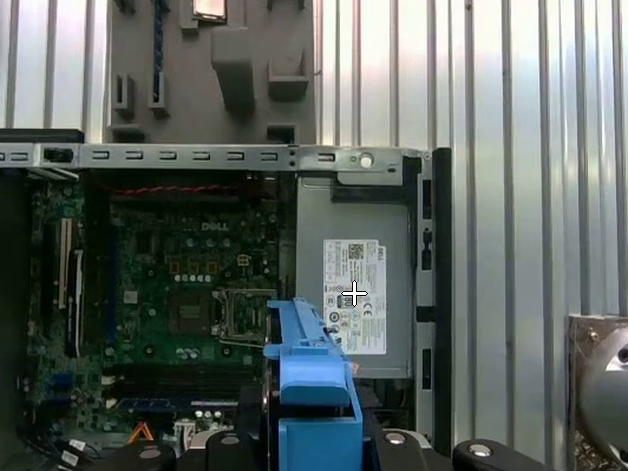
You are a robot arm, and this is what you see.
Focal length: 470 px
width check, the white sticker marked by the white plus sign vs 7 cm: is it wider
no
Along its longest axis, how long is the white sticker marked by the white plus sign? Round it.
8 cm
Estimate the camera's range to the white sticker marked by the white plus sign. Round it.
32 cm
